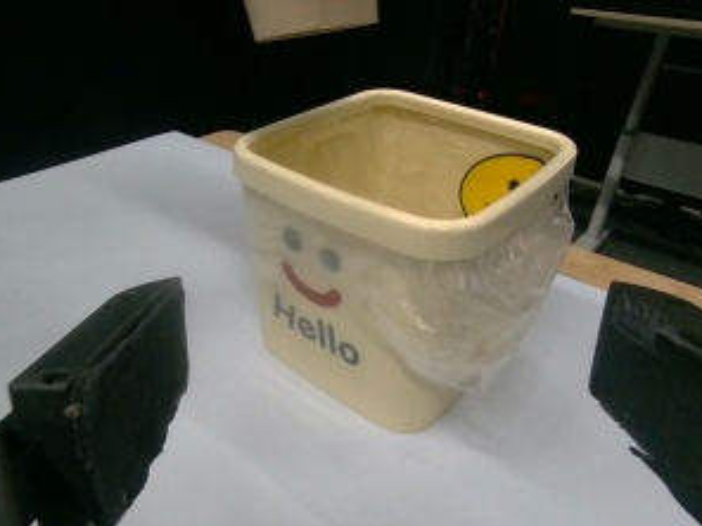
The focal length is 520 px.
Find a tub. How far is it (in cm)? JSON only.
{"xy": [394, 249], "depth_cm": 23.5}
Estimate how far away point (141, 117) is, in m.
1.065
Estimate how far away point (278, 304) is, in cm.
32.4
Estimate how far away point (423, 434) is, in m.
0.311
